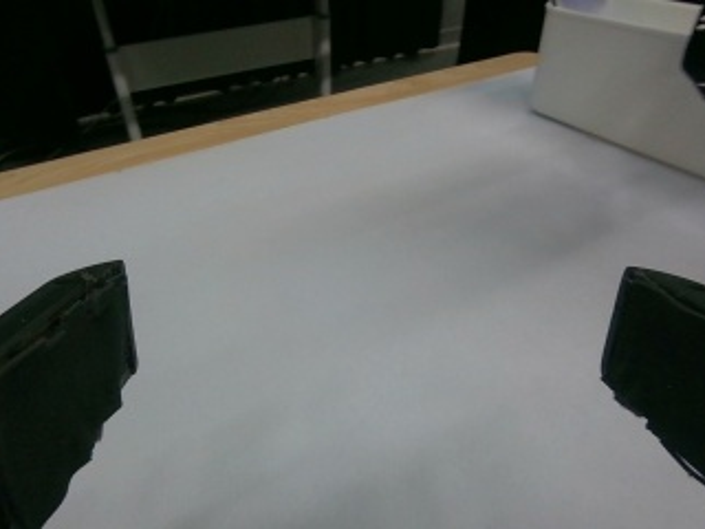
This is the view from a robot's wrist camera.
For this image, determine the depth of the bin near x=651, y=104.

38.7 cm.

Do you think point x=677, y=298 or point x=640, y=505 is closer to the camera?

Point x=677, y=298.

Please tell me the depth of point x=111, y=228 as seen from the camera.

32.0 cm.

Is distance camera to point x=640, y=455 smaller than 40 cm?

Yes.

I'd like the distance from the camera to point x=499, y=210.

34.5 cm.

